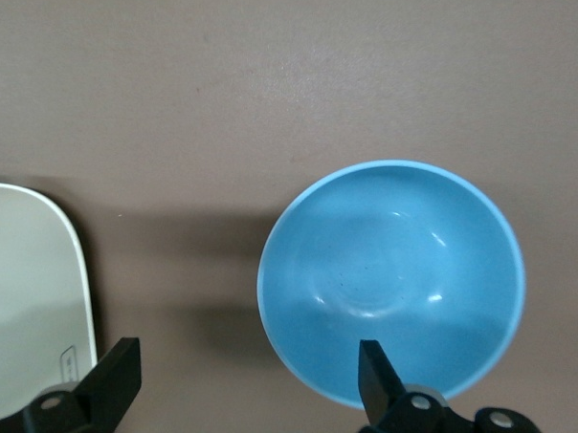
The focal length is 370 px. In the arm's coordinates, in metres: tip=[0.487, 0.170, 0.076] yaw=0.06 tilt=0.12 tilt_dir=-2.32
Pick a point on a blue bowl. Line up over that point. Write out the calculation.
Blue bowl: pixel (391, 251)
Spot straight below the gripper: (259, 316)
Offset right in the image ≈ 0.077 m
Offset up in the image ≈ 0.022 m
Image right, in the arm's axes = (cos(yaw), sin(yaw)) = (cos(0.06), sin(0.06)) = (0.998, 0.060)
Image up, in the arm's axes = (-sin(yaw), cos(yaw)) = (-0.060, 0.998)
Move = offset right × image right + offset up × image up = 0.077 × (0.998, 0.060) + 0.022 × (-0.060, 0.998) = (0.076, 0.027) m
Target = tip + move = (0.487, 0.170) + (0.076, 0.027) = (0.563, 0.197) m
Length of the move = √(0.076² + 0.027²) = 0.081 m
Lined up to begin with (within 0.02 m)? 0.081 ≥ 0.02, so no
